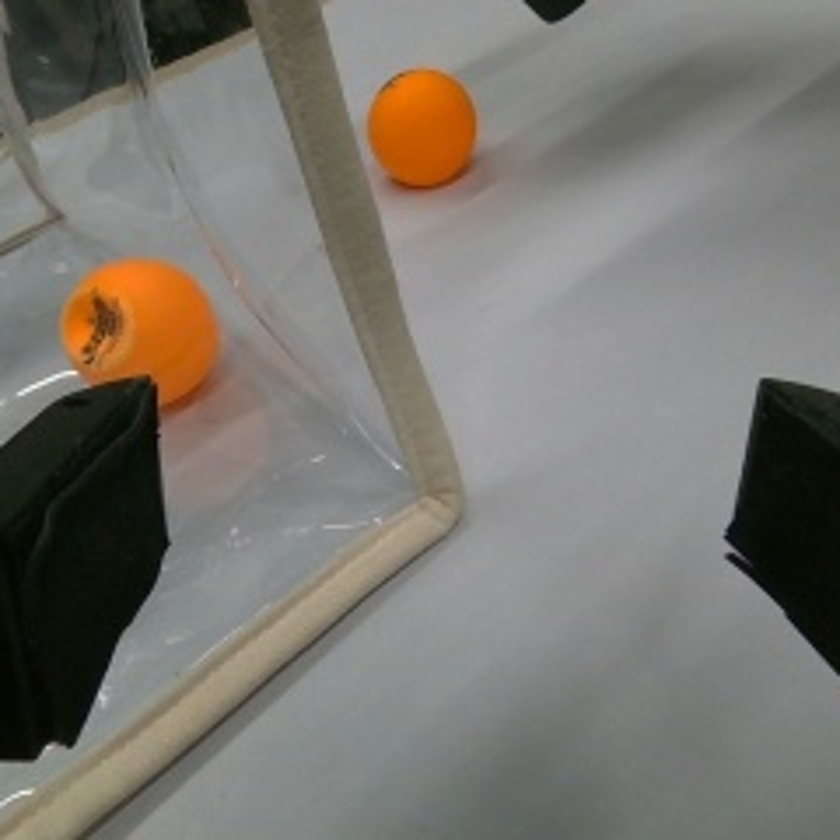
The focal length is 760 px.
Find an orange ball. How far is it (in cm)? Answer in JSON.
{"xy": [138, 327], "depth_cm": 19.5}
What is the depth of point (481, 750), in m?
0.14
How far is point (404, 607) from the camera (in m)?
0.16
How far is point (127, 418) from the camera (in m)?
0.09
